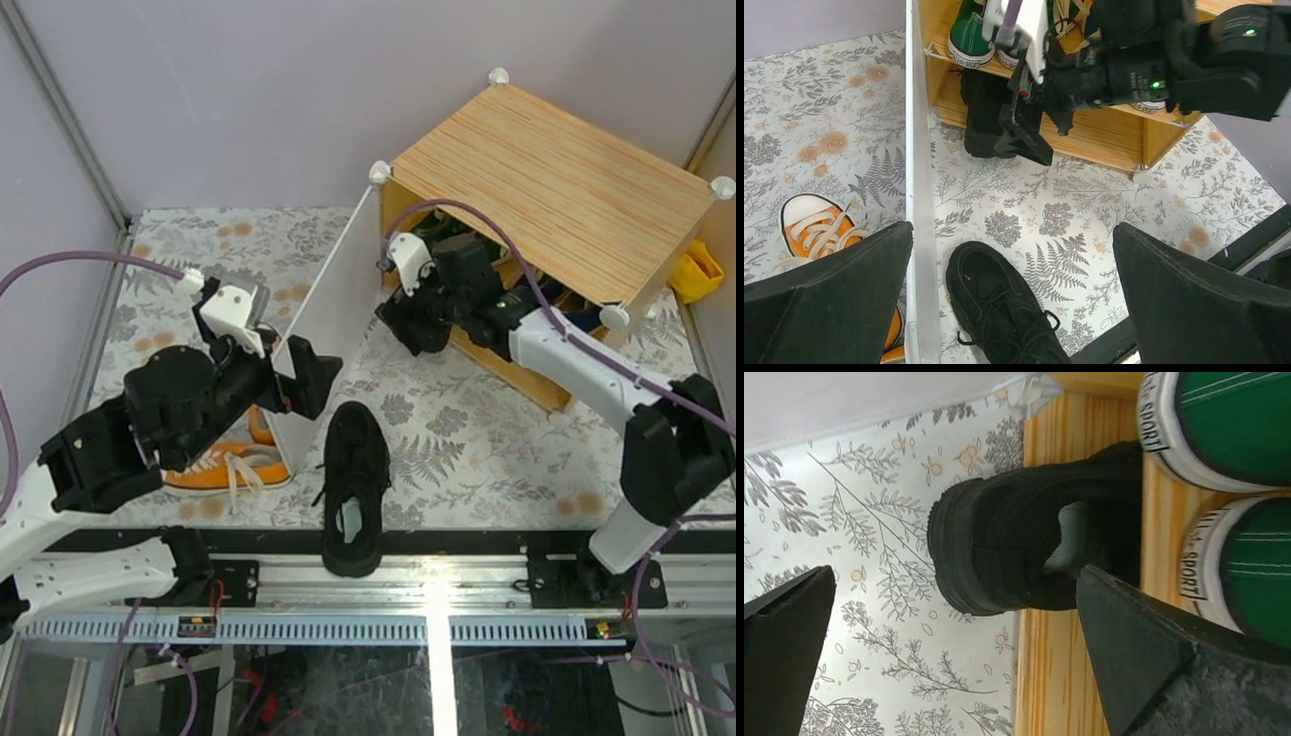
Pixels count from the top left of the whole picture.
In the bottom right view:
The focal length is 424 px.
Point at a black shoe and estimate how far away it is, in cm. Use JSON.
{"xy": [1022, 541], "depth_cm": 21.0}
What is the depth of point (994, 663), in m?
0.32
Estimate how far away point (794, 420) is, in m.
0.24
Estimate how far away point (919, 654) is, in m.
0.31
